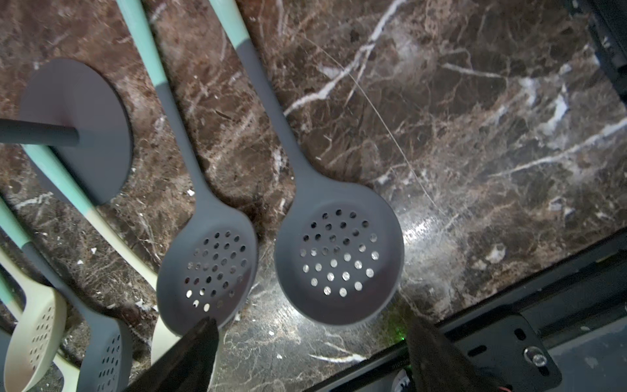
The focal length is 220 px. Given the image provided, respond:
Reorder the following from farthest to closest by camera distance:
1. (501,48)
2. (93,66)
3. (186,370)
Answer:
(93,66) → (501,48) → (186,370)

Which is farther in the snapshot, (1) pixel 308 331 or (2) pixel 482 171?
(1) pixel 308 331

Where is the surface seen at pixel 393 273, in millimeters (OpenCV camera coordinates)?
(59, 48, 156)

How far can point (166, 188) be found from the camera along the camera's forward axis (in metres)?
0.227

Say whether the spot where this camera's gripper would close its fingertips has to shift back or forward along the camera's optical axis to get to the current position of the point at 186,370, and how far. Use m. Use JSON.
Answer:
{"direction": "back", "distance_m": 0.024}

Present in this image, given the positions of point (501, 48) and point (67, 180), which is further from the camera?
point (67, 180)

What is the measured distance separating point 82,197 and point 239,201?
0.169m

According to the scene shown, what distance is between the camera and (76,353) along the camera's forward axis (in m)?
0.286

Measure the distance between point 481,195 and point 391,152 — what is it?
7.9 cm

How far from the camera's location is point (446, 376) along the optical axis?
6.8 cm

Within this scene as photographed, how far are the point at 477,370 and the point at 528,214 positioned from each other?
0.170 metres

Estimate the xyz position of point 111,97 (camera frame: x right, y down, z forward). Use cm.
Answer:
(-19.6, -9.6, 21.6)

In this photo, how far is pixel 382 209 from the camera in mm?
175

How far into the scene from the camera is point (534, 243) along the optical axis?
0.585 ft

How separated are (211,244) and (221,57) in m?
0.161

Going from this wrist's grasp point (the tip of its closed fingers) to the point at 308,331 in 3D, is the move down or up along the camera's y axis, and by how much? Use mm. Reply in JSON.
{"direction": "down", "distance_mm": 73}

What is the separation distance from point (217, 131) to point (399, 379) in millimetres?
273

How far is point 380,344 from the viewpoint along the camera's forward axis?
0.214 m

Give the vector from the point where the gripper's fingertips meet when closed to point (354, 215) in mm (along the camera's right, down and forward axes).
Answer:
(37, -39, 94)

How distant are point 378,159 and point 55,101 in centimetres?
33.2

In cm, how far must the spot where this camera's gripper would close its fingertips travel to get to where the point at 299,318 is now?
14.4

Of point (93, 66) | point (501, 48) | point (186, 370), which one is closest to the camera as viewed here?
point (186, 370)

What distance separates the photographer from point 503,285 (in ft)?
0.614

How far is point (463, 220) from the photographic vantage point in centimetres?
18.5

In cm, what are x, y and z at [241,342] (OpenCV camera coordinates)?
(-7.5, 14.3, 24.0)

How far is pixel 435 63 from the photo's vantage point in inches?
6.73

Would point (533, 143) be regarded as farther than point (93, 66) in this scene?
No
